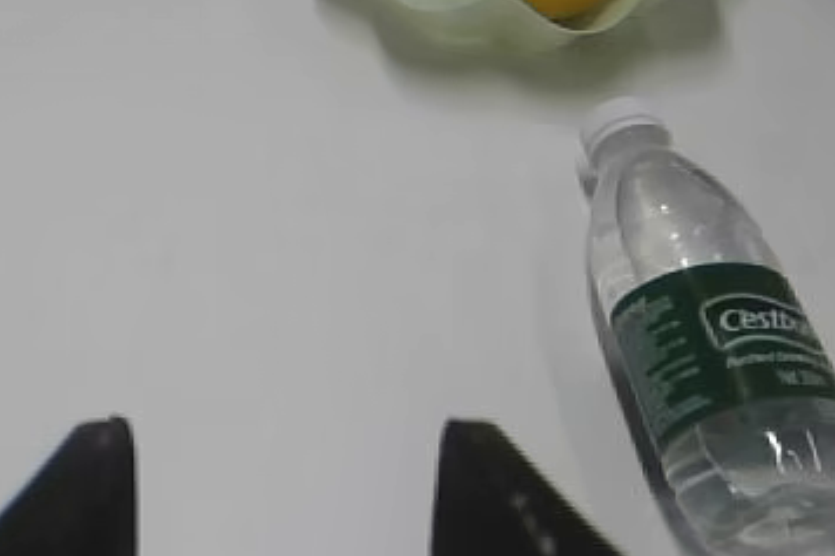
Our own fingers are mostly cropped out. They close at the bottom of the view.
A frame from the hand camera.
- Hey, is the bottle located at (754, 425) within 60 centimeters of your fingertips right now? (Y/N)
- Y
